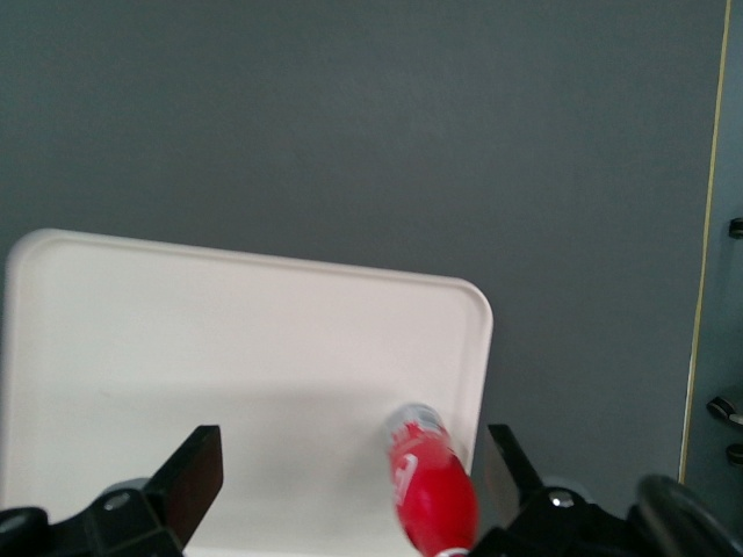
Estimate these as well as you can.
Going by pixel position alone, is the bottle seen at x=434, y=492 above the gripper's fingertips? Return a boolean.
False
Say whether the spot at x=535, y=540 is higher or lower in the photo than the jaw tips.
Lower
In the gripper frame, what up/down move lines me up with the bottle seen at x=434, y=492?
Down 7.9 cm
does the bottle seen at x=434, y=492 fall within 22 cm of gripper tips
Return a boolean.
True
